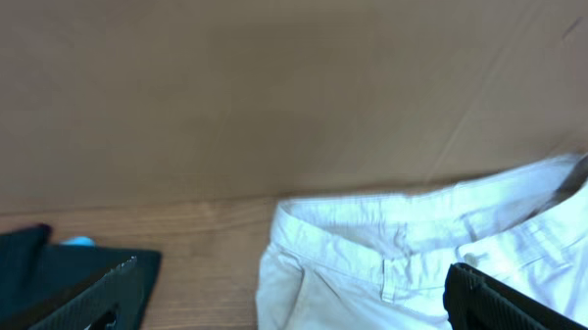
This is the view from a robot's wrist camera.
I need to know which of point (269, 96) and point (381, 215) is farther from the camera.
Point (381, 215)

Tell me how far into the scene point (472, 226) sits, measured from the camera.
0.397 meters

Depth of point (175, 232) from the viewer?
0.446 meters

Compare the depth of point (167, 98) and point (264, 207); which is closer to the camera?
Point (167, 98)

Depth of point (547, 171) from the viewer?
0.398 meters

